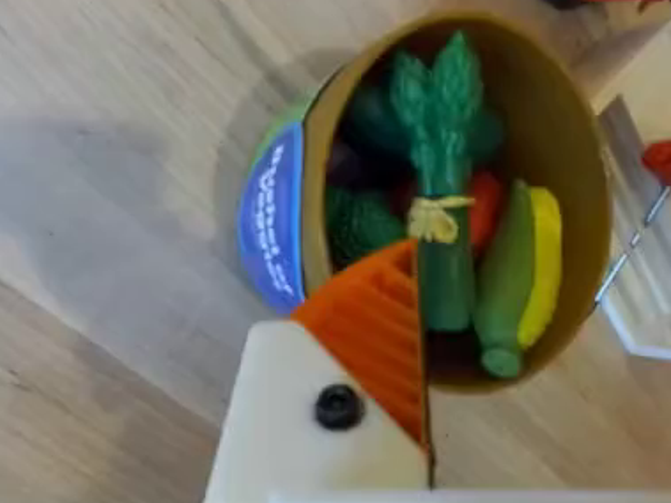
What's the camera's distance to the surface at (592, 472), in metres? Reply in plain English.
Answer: The surface at (592, 472) is at a depth of 0.395 m.
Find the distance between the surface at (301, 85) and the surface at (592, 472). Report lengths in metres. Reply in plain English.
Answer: The straight-line distance between the surface at (301, 85) and the surface at (592, 472) is 0.296 m.
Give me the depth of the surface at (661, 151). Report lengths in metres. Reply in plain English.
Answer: The range from the camera to the surface at (661, 151) is 0.360 m.
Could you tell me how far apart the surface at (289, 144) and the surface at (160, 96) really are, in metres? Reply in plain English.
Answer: The vector from the surface at (289, 144) to the surface at (160, 96) has a length of 0.074 m.
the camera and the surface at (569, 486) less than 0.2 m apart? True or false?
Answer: False
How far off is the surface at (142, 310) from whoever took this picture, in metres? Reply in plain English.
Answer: Along the camera's viewing axis, the surface at (142, 310) is 0.273 m out.
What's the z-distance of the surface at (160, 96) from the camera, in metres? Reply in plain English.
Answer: The surface at (160, 96) is at a depth of 0.283 m.
